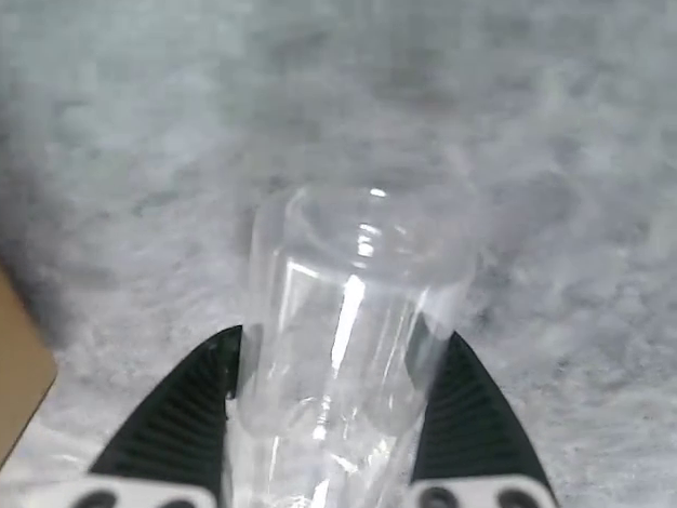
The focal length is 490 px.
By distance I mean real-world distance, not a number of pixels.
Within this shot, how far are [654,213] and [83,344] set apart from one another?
16.1cm

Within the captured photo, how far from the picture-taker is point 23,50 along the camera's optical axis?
10.5cm

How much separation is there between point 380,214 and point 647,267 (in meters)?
0.075

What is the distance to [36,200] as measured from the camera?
12.3cm

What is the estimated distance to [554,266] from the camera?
5.08 inches

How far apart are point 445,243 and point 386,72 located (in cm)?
4.2

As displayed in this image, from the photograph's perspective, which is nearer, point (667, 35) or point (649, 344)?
point (667, 35)

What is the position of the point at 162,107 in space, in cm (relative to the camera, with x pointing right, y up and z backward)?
(-3.9, 3.3, -11.1)

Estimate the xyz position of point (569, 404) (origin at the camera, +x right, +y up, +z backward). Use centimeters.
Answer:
(7.4, -4.8, -15.5)

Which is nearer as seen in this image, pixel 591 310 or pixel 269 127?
pixel 269 127

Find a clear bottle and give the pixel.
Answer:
(348, 288)

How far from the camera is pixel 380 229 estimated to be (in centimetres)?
11.5

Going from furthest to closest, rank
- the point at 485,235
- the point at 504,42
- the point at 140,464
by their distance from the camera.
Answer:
1. the point at 485,235
2. the point at 504,42
3. the point at 140,464

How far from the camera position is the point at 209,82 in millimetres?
108

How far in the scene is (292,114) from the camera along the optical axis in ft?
0.363

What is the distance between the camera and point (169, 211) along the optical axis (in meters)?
0.124

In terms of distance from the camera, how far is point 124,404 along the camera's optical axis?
159 mm

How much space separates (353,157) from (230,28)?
0.123 feet
